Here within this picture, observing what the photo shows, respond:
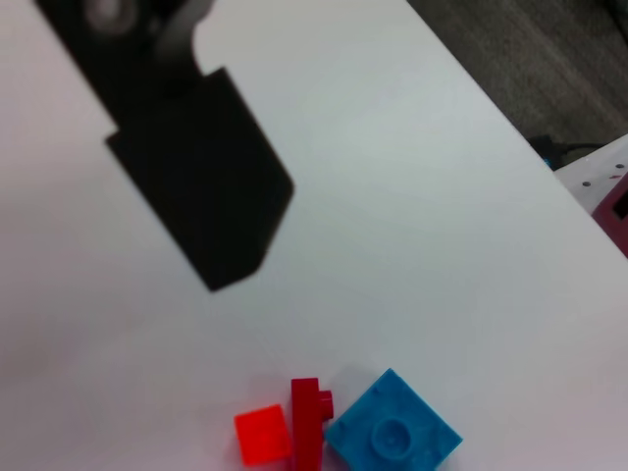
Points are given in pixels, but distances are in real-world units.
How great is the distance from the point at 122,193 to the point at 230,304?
0.215 feet

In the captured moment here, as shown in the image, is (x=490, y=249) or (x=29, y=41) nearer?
(x=490, y=249)

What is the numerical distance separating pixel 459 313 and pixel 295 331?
60 mm

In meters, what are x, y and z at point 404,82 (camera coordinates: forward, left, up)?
(0.259, -0.042, 0.068)

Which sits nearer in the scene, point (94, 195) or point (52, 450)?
point (52, 450)

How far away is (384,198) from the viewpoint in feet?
0.777

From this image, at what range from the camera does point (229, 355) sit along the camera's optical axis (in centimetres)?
21.3

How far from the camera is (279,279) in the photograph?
0.224 m

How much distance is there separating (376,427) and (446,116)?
0.132 meters

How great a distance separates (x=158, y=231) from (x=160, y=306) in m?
0.031

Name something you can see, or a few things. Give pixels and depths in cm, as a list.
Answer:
- blue block [393, 437]: 19.3 cm
- bright red block [263, 436]: 19.2 cm
- dark red block [310, 423]: 19.0 cm

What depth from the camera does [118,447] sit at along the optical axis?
20.1 cm

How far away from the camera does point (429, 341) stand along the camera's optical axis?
8.40 inches

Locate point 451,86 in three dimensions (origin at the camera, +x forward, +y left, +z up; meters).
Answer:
(0.258, -0.062, 0.065)

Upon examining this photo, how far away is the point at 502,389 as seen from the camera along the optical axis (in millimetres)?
206

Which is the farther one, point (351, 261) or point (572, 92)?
point (572, 92)

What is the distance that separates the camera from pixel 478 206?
0.234 metres

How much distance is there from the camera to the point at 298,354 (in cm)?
21.2
